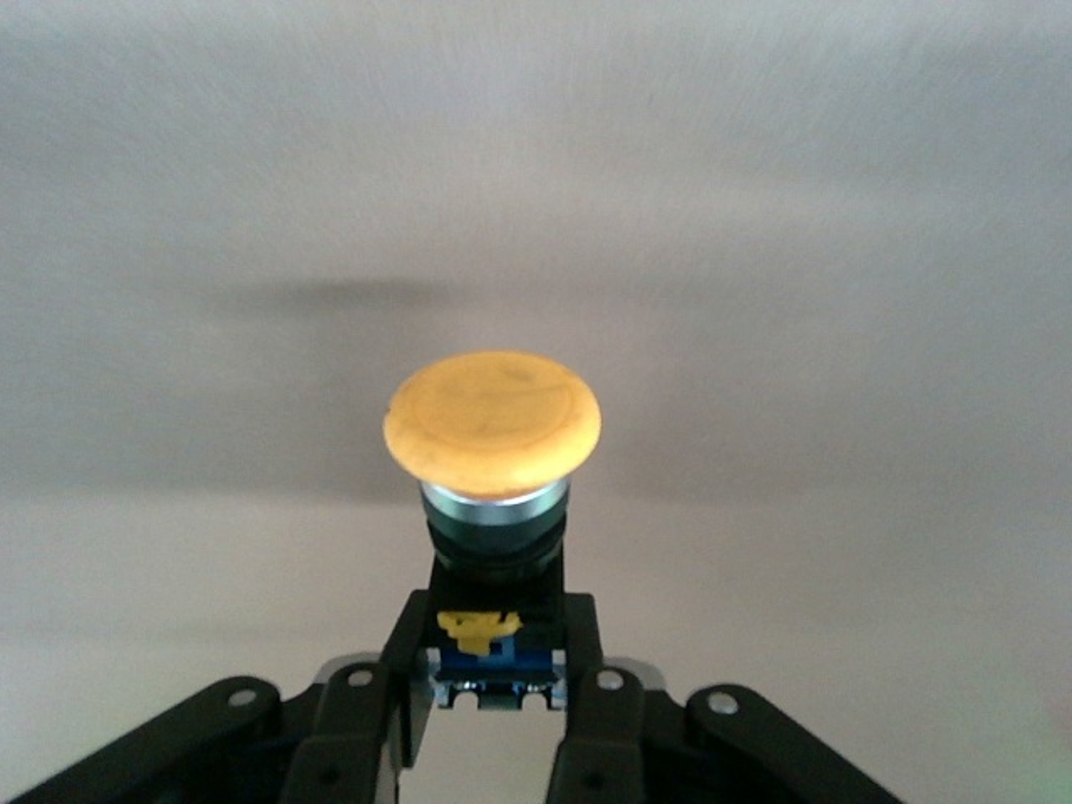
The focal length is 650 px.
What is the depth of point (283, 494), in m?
0.24
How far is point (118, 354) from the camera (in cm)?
20.7
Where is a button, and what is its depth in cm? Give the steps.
Position in the image: (486, 426)
Edges: (384, 425), (598, 425)
Size in pixels = 598 - 384 = 214 px
True size ~ 3.7 cm
Depth = focal length * true size / size in pixels = 650 * 3.7 / 214 = 11.2 cm
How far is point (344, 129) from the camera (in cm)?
17.6
